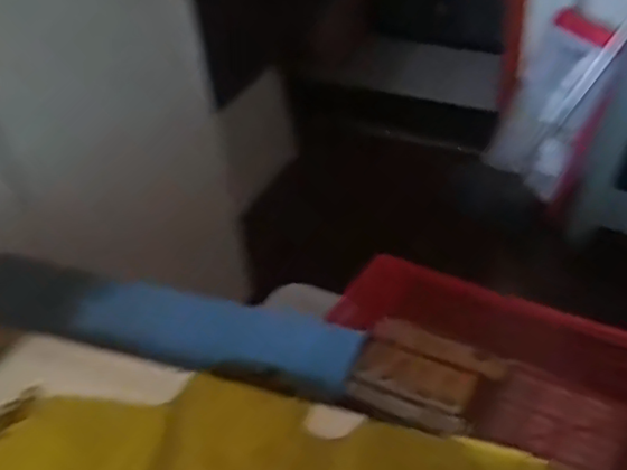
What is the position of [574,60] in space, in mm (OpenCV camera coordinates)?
(688, -451, 1829)

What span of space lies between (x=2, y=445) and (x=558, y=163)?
5.751 feet

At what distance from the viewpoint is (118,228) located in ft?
5.734

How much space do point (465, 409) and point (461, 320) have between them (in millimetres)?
137

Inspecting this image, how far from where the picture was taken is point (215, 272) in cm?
183.0

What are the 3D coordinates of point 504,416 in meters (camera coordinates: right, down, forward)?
(0.280, 0.266, 0.989)

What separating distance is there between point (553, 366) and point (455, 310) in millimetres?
169

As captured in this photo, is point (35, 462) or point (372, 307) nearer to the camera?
point (35, 462)

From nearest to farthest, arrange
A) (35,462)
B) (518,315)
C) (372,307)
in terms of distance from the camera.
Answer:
(35,462), (518,315), (372,307)

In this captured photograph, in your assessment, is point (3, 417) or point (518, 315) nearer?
point (3, 417)

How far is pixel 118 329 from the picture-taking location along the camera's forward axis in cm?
65.1

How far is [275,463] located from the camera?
1.644 ft

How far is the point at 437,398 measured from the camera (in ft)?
3.309

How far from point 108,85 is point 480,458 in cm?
142.0

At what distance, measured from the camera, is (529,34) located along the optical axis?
196.3 cm

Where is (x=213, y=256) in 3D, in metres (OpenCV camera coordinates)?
(-0.241, 0.061, 1.821)

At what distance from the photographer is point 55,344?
2.011 feet

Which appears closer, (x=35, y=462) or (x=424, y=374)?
(x=35, y=462)

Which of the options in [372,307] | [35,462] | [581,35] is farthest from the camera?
[581,35]

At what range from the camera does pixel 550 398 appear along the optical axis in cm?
100.7

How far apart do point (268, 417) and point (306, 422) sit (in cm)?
2.9

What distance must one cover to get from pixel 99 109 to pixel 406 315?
0.948m

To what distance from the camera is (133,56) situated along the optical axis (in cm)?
170.1
